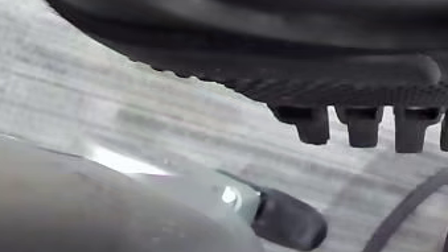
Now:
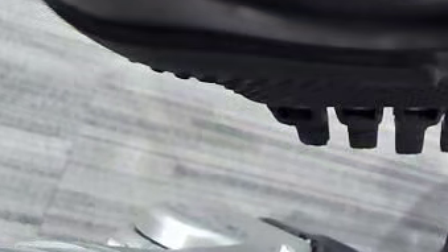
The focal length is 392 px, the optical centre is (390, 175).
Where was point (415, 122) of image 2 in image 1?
on the gripper
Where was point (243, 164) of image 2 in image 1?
[192, 112]
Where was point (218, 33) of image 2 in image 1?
on the gripper
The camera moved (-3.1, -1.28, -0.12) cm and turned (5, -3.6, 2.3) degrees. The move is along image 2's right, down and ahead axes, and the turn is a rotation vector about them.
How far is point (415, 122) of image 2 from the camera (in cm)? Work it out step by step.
Match in image 1: it moves with the camera, so can't triangulate
Depth ~ 11.8 cm
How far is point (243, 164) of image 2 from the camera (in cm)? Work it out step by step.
Match in image 1: (192, 112)
Lens distortion: small
Corrected for the turn = (192, 112) rotated by (-5, 3.6, -2.3) degrees = (222, 155)
Parallax in x = 222 - 243 = -21 px
Pixels from centre = 222 - 390 = -168 px
Depth = (focal length * move right - pixels from centre * move ahead) / parallax = (392 * (-3.1) - (-168) * (-0.12)) / (-21) = (-1215.2 - 20.16) / (-21) = -1235.36 / (-21) = 58.8 cm
